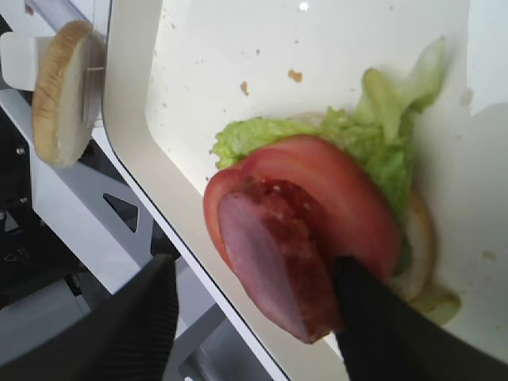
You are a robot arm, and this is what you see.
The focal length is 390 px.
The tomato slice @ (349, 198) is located 39 millimeters from the end effector's fingertips.
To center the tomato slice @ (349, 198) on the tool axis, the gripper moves 28 millimeters right and 27 millimeters up.
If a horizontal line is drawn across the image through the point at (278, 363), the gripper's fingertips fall above it.
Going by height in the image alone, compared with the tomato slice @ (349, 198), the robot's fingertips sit lower.
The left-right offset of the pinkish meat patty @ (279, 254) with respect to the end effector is 7 millimeters right.
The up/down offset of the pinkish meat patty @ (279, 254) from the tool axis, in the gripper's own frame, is 14 millimeters up.
